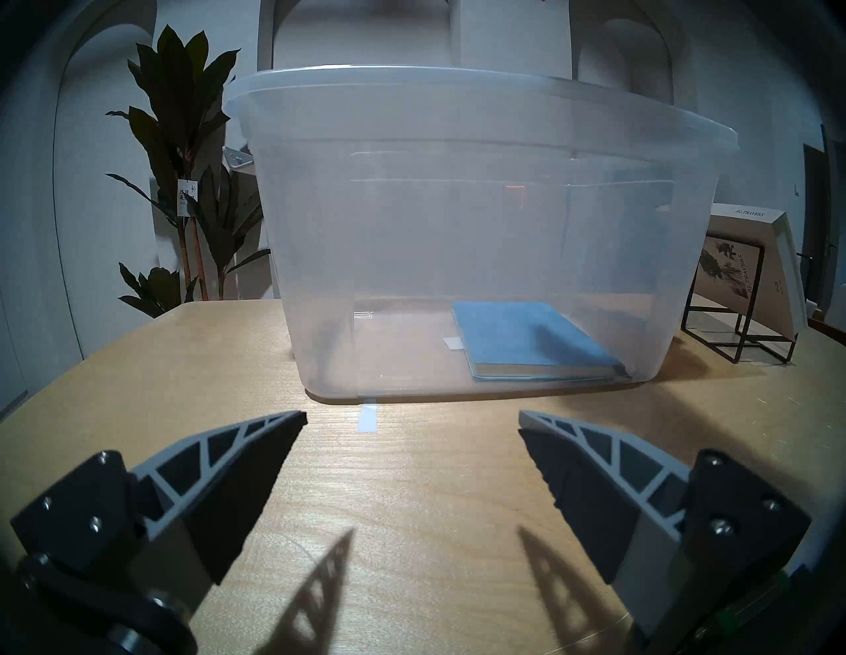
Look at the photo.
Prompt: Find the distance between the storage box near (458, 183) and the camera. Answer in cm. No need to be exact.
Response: 20

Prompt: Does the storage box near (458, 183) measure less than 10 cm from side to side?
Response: nope

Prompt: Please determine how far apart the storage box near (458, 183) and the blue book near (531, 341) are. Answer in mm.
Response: 131

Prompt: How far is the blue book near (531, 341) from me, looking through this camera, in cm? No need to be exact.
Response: 25

